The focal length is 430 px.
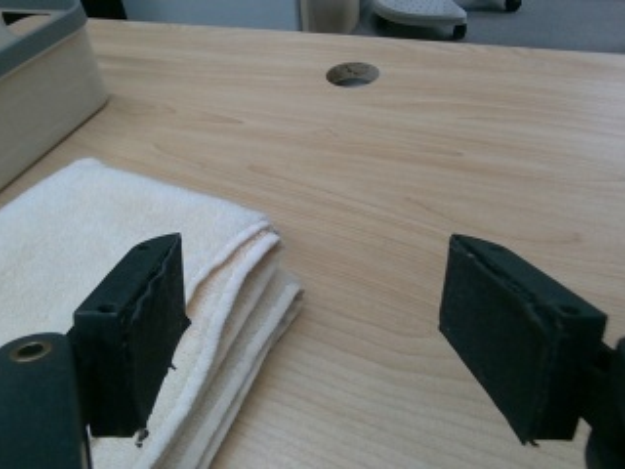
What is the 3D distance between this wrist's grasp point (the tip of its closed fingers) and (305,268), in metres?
0.131

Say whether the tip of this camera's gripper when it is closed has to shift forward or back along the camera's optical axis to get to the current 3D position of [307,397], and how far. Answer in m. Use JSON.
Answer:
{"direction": "forward", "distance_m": 0.079}

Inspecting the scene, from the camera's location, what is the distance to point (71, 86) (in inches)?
13.72

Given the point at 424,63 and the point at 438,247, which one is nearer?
the point at 438,247

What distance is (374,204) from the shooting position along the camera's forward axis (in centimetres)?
27.7

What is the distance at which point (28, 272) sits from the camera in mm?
187

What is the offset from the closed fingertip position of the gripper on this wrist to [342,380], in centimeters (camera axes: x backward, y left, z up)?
(-8.4, -1.4, -6.0)

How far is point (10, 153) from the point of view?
309 millimetres

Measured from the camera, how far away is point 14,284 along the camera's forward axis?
18.4cm

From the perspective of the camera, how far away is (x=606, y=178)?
28.0cm

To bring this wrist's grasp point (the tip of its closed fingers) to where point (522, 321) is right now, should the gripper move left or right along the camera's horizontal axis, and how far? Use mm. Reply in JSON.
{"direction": "right", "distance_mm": 36}

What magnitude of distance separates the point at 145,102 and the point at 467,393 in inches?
14.28

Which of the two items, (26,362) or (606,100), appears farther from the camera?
(606,100)

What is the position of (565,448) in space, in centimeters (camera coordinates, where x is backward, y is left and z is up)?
(-17.4, -9.8, -8.4)

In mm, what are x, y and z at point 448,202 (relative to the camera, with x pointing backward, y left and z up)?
(-274, -84, 20)

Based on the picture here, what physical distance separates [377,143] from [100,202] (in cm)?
19.9

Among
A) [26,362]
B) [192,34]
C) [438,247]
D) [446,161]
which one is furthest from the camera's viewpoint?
[192,34]

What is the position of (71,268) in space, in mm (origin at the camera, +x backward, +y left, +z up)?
(-190, 113, -16)

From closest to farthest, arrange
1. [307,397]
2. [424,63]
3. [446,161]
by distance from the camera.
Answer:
[307,397]
[446,161]
[424,63]

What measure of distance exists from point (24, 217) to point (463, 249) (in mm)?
211

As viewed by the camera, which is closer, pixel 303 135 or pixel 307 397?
pixel 307 397

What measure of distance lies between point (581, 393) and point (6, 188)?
380 millimetres

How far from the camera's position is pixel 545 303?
71 mm

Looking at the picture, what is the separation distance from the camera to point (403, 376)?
7.76 inches

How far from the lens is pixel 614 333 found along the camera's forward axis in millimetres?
207

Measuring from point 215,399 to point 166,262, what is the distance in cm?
10.9

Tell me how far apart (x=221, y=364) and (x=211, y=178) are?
0.541ft
